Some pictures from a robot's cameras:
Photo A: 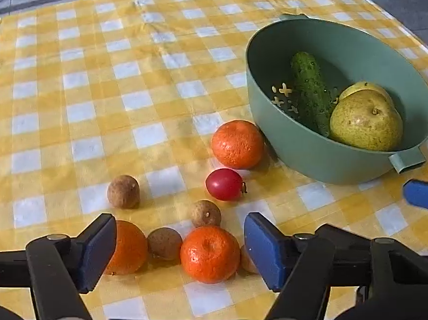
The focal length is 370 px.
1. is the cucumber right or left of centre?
right
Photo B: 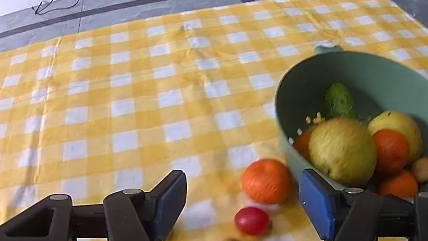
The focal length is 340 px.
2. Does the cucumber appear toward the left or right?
right
